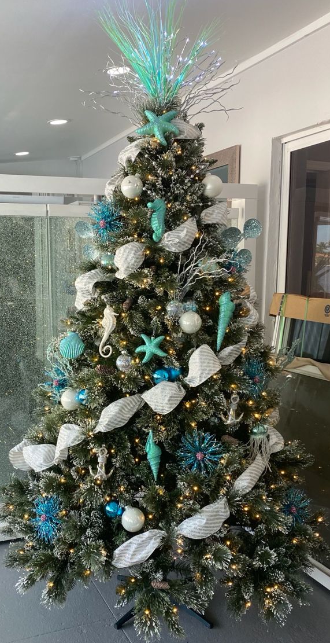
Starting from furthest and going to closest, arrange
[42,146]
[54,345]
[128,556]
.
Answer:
[42,146] > [54,345] > [128,556]

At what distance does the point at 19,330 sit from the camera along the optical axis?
230cm

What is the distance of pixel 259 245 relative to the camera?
255 cm

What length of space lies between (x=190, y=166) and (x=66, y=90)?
1937 mm

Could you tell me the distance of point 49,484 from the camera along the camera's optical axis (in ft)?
5.10

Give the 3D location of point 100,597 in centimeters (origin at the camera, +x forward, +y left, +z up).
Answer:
(203, 25, -105)

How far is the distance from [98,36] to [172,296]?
147 centimetres

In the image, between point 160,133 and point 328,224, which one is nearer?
point 160,133

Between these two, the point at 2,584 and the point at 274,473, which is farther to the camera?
the point at 2,584

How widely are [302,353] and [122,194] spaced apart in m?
1.13

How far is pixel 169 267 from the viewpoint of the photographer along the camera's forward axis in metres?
1.58

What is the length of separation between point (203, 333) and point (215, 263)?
0.21 metres

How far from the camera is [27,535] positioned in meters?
1.60

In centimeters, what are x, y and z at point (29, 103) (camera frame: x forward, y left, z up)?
(347, 87, 140)

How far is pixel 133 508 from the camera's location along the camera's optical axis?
1495mm

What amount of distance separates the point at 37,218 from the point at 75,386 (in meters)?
0.97

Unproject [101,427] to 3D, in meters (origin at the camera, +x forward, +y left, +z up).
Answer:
(1.49, 0.18, -0.30)

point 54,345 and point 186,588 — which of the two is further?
point 54,345

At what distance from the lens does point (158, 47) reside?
5.15ft

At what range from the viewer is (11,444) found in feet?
7.78

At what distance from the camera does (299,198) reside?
237 cm

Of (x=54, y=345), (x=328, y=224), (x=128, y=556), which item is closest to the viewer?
(x=128, y=556)

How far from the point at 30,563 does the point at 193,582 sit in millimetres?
467
